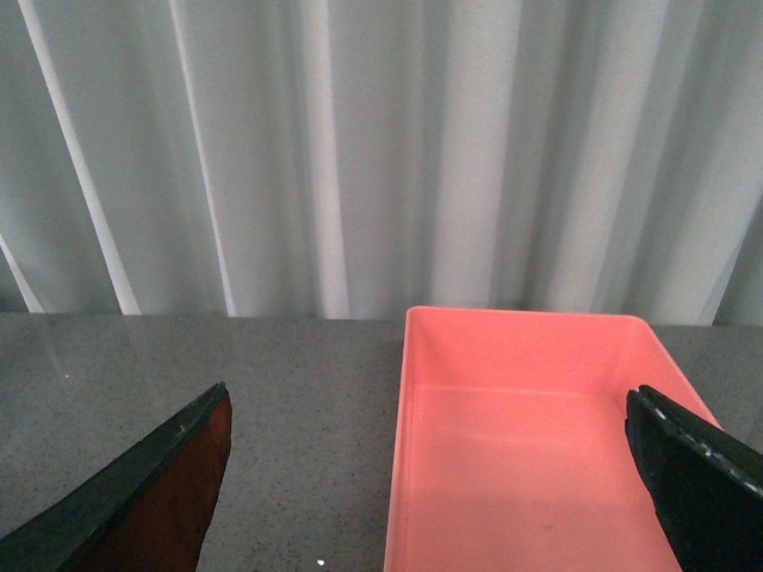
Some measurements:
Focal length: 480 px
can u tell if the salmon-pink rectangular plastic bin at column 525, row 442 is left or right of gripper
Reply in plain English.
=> Measured against the claw, the salmon-pink rectangular plastic bin at column 525, row 442 lies right.
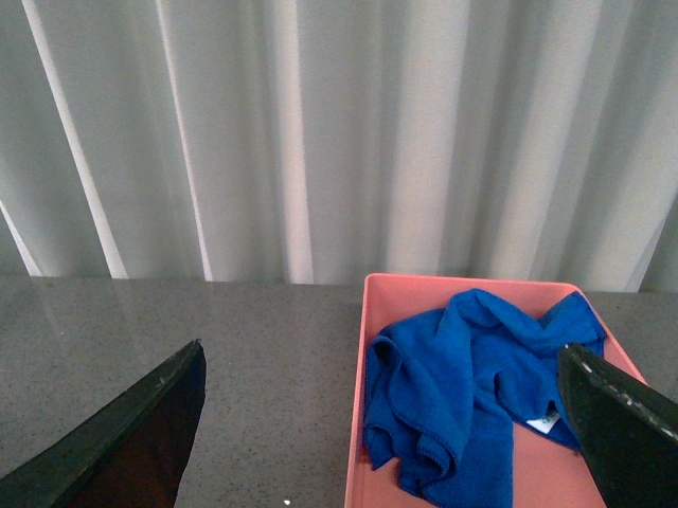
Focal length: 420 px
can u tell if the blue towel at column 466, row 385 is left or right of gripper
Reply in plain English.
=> Measured against the claw, the blue towel at column 466, row 385 lies right.
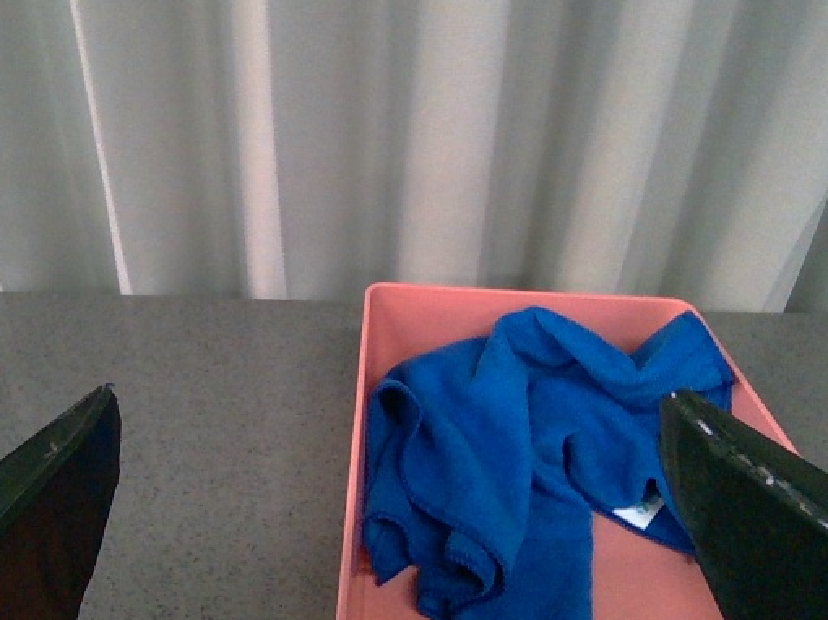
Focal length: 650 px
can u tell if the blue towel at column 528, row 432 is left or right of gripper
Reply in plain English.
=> Measured against the claw, the blue towel at column 528, row 432 lies right.
